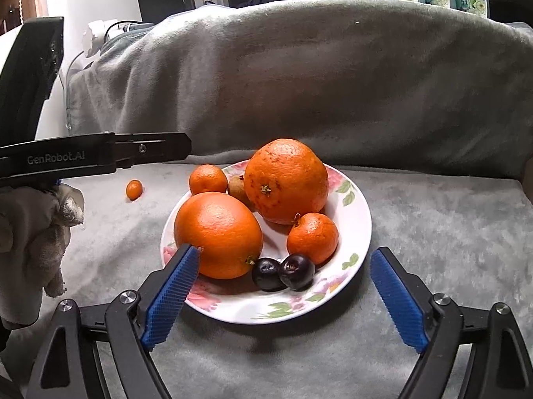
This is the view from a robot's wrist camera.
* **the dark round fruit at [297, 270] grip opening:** 2.3 cm.
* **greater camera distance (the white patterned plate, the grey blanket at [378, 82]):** The grey blanket.
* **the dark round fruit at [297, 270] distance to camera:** 15.0 cm.
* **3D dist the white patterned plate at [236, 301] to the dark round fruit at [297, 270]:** 4.9 cm.
